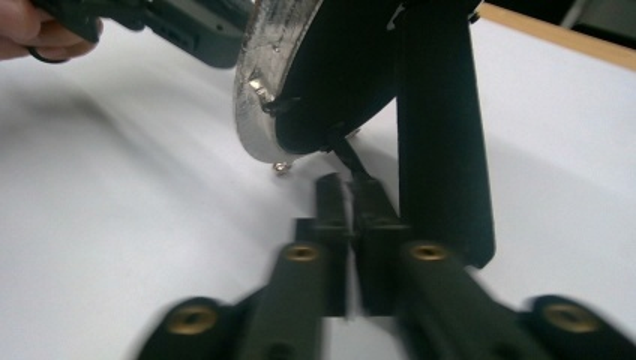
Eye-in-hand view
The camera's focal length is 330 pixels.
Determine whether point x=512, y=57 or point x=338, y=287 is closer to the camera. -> point x=338, y=287
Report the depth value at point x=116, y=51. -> 11.1 inches
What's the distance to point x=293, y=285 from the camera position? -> 2.4 inches
